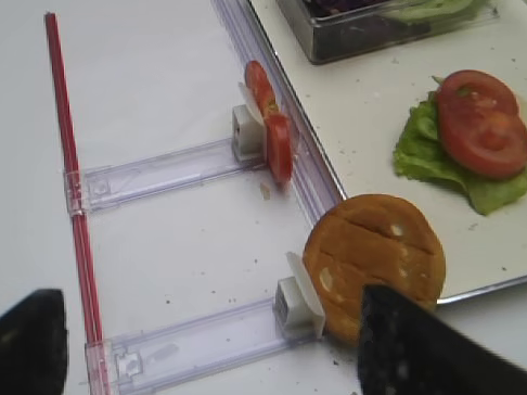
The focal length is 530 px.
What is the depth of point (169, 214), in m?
0.39
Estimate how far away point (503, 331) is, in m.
0.33
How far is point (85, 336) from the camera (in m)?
0.34
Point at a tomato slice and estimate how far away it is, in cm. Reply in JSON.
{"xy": [279, 154], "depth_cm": 35.2}
